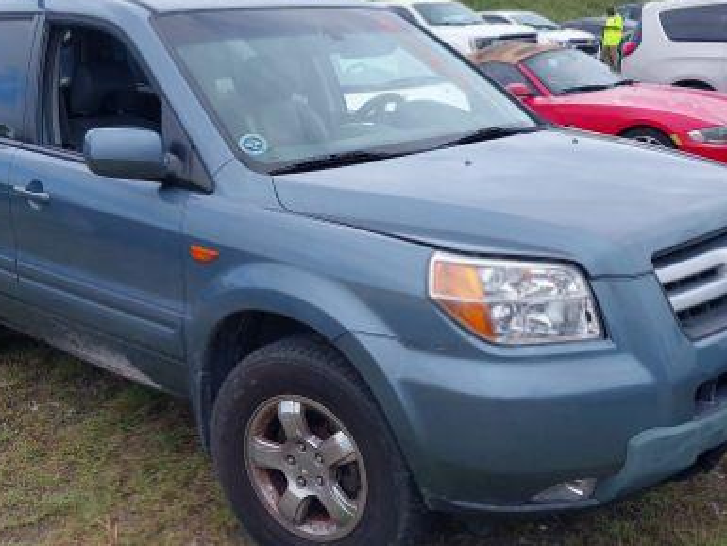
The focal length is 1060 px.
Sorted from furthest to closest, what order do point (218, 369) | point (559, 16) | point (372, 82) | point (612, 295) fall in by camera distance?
point (559, 16), point (372, 82), point (218, 369), point (612, 295)

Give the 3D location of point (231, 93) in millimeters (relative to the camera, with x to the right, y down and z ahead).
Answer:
(-466, -632, 3731)

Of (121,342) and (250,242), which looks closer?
(250,242)

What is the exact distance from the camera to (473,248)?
292 centimetres

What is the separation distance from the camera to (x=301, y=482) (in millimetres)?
3305

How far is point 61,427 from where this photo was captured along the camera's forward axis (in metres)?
4.61

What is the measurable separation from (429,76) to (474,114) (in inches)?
11.8

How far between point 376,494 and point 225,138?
4.23ft

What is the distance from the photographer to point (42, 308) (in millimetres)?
4296

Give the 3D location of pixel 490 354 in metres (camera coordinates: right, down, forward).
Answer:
(0.33, 0.22, 2.83)

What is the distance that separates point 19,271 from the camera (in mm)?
4359

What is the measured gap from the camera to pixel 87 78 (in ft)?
14.0

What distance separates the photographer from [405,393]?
2895 mm

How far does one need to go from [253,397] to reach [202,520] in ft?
2.40

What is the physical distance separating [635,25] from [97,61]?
954 cm

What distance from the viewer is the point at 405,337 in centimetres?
292

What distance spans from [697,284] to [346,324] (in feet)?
3.34

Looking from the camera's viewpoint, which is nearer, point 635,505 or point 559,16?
point 635,505

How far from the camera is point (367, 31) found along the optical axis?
14.6 feet

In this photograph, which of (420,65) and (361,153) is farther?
(420,65)

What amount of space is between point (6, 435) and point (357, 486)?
80.1 inches

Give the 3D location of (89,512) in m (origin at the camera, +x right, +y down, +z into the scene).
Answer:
(-1.01, 0.88, 3.84)

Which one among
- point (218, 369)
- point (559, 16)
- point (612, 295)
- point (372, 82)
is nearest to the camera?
point (612, 295)
